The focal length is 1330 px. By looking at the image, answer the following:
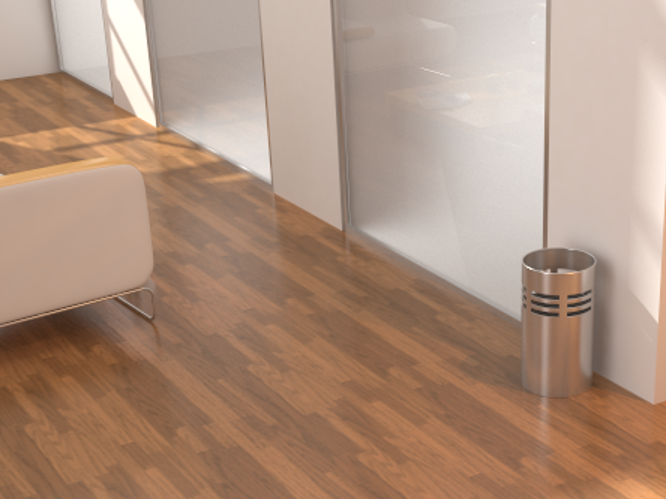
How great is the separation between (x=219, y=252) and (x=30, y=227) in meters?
1.26

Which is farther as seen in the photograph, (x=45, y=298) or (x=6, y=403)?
(x=45, y=298)

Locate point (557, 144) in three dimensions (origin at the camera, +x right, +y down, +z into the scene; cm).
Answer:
(77, -36, 453)

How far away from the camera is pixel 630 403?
4.35 metres

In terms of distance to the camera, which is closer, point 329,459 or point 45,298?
point 329,459

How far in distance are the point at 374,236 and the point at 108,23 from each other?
316 centimetres

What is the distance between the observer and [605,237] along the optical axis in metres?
4.40

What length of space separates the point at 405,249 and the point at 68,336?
4.77ft

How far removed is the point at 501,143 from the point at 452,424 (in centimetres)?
115

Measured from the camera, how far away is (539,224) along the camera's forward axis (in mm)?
4758

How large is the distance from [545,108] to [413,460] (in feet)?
4.37

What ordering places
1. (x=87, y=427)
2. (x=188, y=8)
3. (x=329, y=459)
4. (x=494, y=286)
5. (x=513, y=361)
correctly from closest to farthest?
(x=329, y=459)
(x=87, y=427)
(x=513, y=361)
(x=494, y=286)
(x=188, y=8)

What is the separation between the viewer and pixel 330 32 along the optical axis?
5.83 meters

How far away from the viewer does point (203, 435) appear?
14.1 ft

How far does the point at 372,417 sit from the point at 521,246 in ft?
3.14

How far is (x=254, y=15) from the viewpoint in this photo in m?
6.53

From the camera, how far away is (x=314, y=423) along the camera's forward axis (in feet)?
14.3

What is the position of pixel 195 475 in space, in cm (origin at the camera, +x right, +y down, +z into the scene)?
(-42, 69, 407)

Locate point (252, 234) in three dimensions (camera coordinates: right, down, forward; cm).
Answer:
(-36, -6, 614)

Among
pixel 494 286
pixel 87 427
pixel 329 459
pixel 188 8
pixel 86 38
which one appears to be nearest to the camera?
pixel 329 459

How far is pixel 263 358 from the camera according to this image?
191 inches

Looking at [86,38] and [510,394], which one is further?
[86,38]

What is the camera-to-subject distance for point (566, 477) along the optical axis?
3.92 meters
